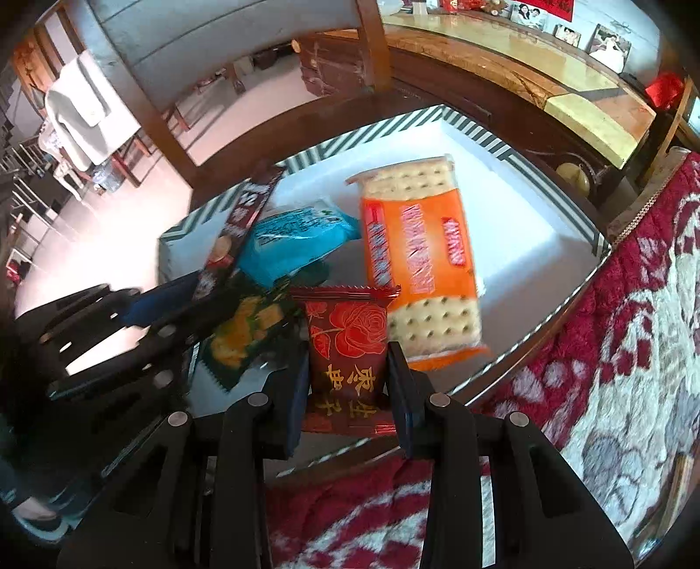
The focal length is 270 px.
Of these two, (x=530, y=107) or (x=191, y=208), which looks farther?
(x=530, y=107)

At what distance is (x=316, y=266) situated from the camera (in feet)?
0.532

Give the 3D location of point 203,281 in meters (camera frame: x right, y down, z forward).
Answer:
(-0.079, -0.003, 0.135)

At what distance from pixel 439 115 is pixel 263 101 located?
4.896 ft

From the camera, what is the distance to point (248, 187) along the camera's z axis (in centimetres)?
13.9

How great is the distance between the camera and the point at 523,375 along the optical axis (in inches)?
6.16

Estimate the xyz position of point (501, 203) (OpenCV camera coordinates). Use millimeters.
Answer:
(134, -72, 198)

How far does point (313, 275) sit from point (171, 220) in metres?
1.121

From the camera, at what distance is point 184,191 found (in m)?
1.019

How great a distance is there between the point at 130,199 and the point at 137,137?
54.3cm

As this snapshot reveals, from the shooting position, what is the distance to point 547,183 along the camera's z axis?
0.164m

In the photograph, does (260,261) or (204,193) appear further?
(204,193)

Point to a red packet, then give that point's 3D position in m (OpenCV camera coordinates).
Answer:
(348,346), at (0.001, 0.024, 0.105)

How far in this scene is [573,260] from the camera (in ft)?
0.520

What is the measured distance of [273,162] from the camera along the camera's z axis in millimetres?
286

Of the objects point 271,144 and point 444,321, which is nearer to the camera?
point 444,321

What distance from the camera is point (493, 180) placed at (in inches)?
8.27

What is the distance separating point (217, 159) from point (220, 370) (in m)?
0.315
